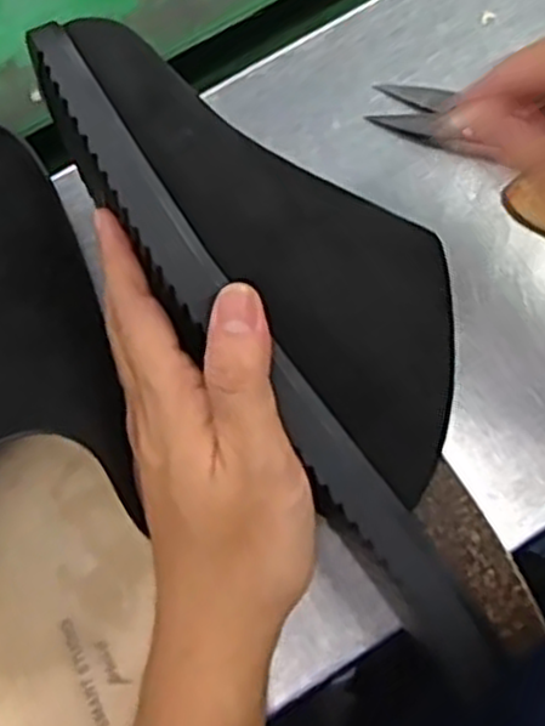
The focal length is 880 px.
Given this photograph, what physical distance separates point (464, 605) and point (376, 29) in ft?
0.87

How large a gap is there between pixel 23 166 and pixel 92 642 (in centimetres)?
19.2

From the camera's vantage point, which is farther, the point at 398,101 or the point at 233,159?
the point at 398,101

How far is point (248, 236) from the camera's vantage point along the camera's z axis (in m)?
0.30

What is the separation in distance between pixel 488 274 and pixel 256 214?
0.16 meters

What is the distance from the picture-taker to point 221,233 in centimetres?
29.6

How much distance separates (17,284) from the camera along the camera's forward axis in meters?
0.33

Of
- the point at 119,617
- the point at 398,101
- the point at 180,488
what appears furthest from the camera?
the point at 398,101

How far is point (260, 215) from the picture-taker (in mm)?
300

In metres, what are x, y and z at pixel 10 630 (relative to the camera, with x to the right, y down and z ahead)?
(-0.101, 0.099, 0.355)

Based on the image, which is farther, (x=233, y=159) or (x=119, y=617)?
(x=119, y=617)

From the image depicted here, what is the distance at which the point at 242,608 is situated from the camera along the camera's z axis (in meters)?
0.29

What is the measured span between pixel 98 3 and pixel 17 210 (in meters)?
0.15

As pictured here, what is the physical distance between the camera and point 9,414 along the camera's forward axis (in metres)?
0.31

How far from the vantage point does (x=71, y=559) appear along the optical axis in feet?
1.18

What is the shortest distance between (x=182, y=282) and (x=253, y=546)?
0.09m

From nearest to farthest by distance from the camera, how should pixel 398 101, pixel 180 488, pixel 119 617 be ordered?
1. pixel 180 488
2. pixel 119 617
3. pixel 398 101

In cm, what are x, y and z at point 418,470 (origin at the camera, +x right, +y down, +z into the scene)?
(4.7, 3.3, 31.2)

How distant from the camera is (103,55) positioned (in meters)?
0.29

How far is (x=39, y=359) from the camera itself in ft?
1.04

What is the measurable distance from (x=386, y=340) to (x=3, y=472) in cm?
16.9

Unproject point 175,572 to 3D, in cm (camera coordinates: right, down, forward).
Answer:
(-3.2, 6.4, 29.8)
